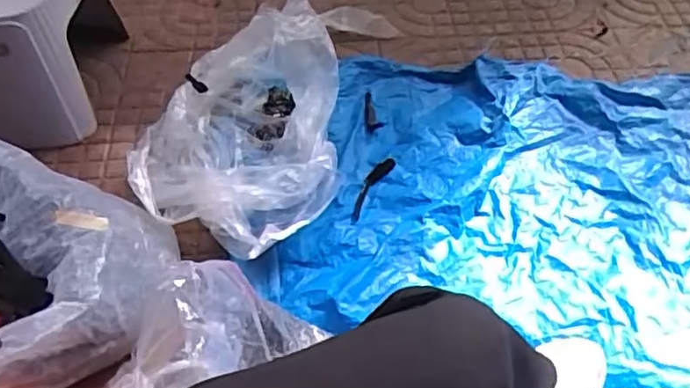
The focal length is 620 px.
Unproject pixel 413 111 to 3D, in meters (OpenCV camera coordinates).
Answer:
(0.129, -0.155, 1.161)

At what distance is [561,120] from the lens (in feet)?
3.69

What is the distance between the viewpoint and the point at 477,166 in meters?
1.03

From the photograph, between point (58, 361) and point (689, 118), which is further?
point (689, 118)

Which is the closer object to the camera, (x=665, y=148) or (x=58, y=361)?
(x=58, y=361)

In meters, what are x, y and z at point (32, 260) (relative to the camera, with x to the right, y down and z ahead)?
(-0.373, 0.080, 0.761)

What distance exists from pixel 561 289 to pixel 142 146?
64.3cm

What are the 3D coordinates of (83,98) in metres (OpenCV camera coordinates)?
(-0.445, -0.163, 1.079)

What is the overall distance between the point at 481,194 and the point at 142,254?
528mm

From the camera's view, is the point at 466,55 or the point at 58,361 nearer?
the point at 58,361

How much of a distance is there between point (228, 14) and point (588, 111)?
743mm

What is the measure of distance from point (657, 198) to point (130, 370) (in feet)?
2.81

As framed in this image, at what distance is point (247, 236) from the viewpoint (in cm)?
87.9

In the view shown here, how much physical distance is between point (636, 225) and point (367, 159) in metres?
0.45

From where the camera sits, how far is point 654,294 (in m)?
0.91

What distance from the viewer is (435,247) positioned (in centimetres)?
95.8

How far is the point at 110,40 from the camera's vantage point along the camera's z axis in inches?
48.77

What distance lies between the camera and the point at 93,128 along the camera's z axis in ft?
3.63

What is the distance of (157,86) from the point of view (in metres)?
1.23

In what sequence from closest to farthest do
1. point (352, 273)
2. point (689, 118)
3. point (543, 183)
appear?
1. point (352, 273)
2. point (543, 183)
3. point (689, 118)

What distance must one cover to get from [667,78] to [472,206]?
529mm

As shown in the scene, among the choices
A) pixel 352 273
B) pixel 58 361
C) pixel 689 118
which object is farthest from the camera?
pixel 689 118

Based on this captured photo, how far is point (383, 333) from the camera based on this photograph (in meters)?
0.43
